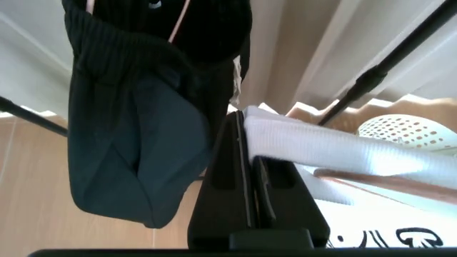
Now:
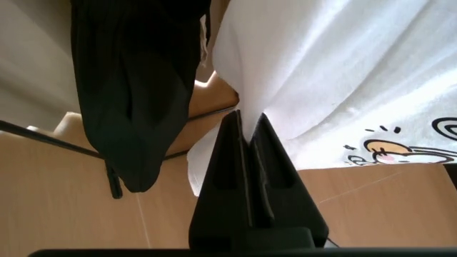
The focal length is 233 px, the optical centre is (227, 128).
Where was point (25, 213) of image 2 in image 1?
[56, 196]
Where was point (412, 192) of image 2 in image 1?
out of view
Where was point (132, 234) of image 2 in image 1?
[139, 246]
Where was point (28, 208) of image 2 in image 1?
[59, 192]
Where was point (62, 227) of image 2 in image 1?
[81, 218]
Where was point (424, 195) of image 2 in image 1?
out of view
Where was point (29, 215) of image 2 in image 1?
[59, 199]
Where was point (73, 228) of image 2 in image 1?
[90, 222]
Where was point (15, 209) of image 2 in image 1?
[50, 189]
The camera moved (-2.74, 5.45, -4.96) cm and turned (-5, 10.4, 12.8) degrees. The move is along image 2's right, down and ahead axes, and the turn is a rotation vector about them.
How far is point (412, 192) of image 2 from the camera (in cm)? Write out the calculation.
Match in image 1: out of view, so can't triangulate
Depth ≈ 126.3 cm
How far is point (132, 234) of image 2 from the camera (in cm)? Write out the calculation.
Match in image 1: (139, 246)
Lens distortion: small
With the camera's turn undone = (139, 246) rotated by (5, -10.4, -12.8) degrees = (121, 251)
Parallax in y = 251 - 234 = 17 px
Pixels from centre = 251 - 128 = 123 px
Depth = (focal length · move down - pixels from centre · move ahead) / parallax = (233 · 5.45 - 123 · (-4.96)) / 17 = (1269.85 - (-610.08)) / 17 = 1879.93 / 17 = 110.6 cm
